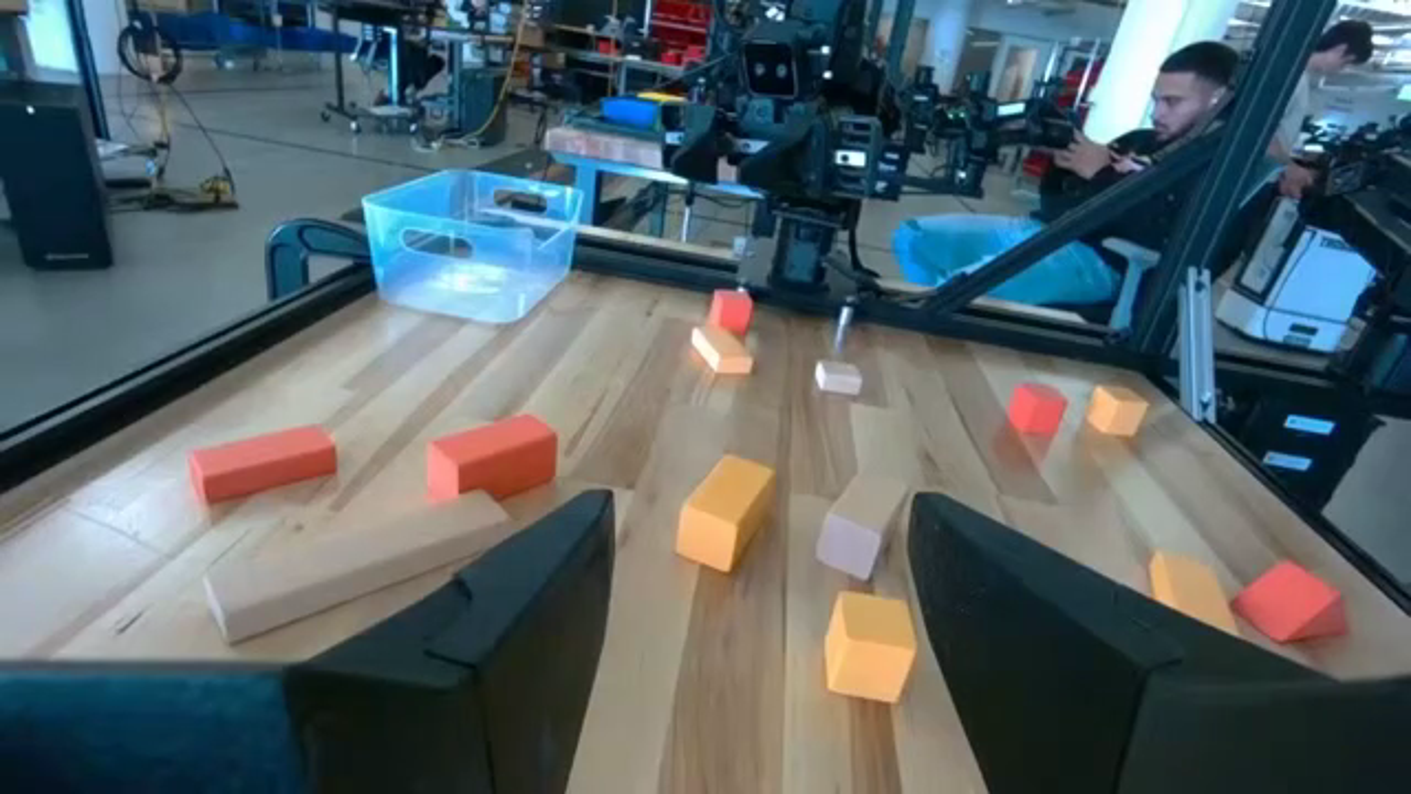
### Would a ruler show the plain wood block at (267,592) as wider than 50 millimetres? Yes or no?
no

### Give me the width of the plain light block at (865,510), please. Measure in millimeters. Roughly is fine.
30 millimetres

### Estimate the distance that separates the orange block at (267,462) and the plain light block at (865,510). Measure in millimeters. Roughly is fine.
302 millimetres

